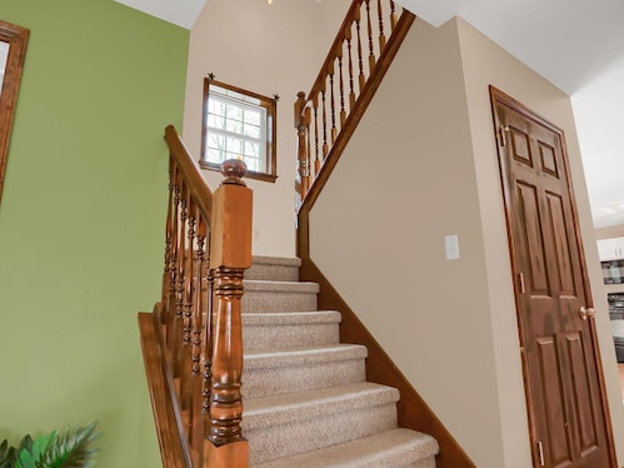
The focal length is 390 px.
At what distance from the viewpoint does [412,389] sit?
2.11 m

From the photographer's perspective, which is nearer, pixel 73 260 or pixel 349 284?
pixel 73 260

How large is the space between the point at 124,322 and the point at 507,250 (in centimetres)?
199

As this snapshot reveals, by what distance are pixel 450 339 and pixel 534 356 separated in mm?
445

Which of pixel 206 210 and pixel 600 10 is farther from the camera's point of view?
pixel 600 10

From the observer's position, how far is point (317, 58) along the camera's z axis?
580cm

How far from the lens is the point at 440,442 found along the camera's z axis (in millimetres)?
1930

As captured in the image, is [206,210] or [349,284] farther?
[349,284]

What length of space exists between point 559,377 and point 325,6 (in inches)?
228

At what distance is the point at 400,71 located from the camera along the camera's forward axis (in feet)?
7.92

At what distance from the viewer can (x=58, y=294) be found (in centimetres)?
186

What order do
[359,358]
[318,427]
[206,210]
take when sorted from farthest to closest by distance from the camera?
[359,358] > [318,427] > [206,210]

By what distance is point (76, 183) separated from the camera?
1.98 metres

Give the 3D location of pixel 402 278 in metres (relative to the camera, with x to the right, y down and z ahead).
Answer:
(0.52, 0.26, 2.27)

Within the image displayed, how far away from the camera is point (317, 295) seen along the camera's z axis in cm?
285

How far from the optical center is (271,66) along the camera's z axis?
206 inches

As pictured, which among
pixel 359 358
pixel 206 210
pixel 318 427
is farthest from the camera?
pixel 359 358

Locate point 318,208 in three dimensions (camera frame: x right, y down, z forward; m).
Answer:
(0.05, -0.20, 3.01)

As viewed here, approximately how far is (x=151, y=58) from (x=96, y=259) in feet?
3.99

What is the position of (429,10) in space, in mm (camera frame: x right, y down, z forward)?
(622, -1183, 2052)

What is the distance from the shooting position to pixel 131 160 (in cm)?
215

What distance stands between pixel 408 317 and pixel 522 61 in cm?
177

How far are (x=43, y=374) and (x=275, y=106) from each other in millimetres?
4140
